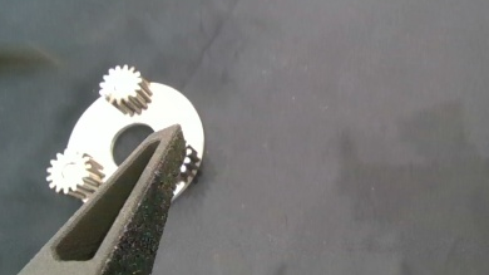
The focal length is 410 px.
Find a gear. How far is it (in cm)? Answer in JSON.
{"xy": [124, 86], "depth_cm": 38.8}
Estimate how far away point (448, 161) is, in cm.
37.4
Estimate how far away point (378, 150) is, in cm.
38.4
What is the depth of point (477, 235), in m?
0.35
